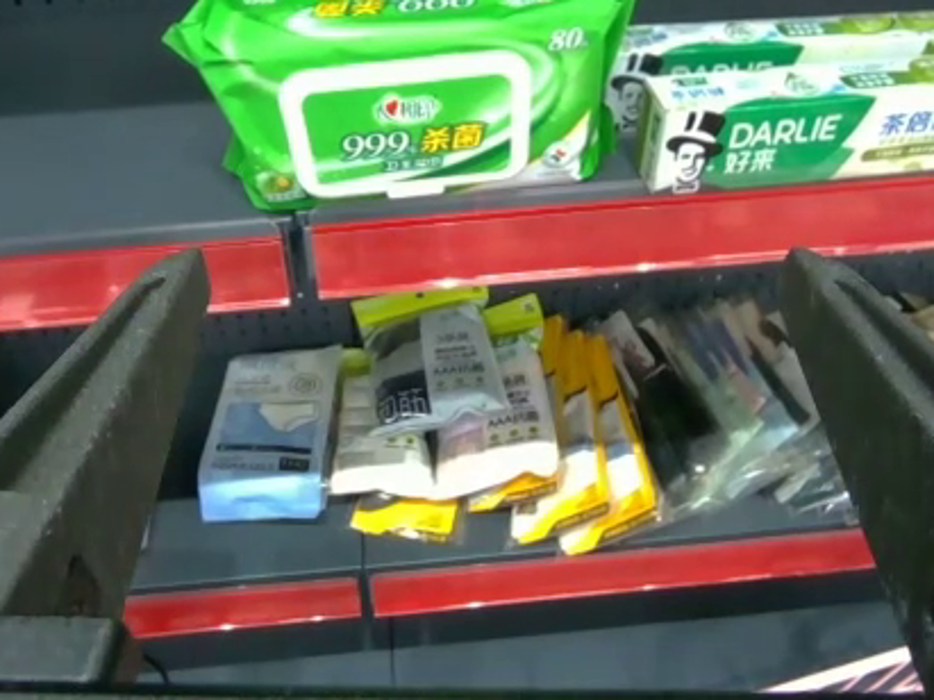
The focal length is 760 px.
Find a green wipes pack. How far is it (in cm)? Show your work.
Pixel: (405, 82)
Edge pixels: (217, 98), (607, 66)
Size in the image = √((607 − 217)² + (98 − 66)²) = 391 px
Actual size ≈ 17.9 cm
Depth = focal length × actual size / size in the image = 760 × 17.9 / 391 = 34.8 cm
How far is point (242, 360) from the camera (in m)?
0.81
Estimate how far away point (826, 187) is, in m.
0.41
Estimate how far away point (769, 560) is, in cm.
73.3
